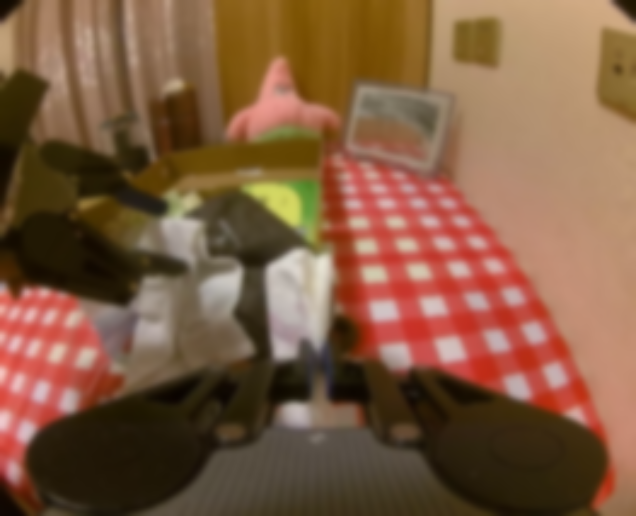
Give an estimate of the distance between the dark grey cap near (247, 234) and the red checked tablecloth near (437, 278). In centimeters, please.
21.7 cm

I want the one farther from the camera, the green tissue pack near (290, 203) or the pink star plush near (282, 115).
the pink star plush

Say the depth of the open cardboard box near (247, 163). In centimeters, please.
55.2 cm

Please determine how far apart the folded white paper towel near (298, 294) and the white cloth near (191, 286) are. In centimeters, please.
11.8 cm

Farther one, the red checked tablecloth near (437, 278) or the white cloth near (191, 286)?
the red checked tablecloth

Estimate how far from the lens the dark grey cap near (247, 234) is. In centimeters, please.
24.0 cm

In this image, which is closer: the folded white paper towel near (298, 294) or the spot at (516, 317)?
the folded white paper towel near (298, 294)

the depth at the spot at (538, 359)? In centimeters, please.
22.9 cm

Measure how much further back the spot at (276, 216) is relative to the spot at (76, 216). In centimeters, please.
11.2 cm

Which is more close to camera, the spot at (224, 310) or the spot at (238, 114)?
the spot at (224, 310)

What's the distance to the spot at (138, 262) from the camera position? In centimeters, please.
17.0 cm

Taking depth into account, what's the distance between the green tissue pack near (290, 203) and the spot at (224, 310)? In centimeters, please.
13.4 cm

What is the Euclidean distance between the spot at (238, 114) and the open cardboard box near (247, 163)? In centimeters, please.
11.2 cm

